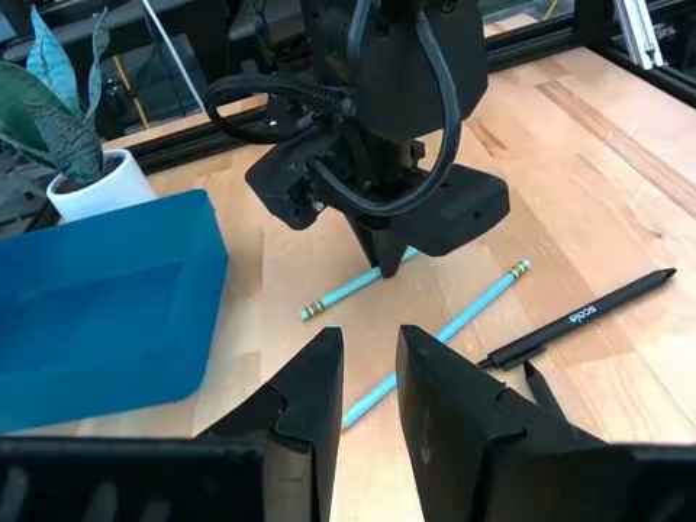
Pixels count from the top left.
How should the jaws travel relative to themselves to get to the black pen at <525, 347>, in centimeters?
right 11.0; down 9.0; forward 15.7
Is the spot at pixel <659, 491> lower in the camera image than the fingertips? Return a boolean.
True
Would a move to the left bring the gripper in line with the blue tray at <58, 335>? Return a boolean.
True
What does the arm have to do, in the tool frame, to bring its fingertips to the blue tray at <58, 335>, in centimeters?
left 26.0; down 15.2; forward 28.4
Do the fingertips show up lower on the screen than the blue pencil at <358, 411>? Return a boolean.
False
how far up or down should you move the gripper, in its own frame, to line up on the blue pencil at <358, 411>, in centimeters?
down 12.8
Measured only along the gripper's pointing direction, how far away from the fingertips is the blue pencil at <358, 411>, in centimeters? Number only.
14.5
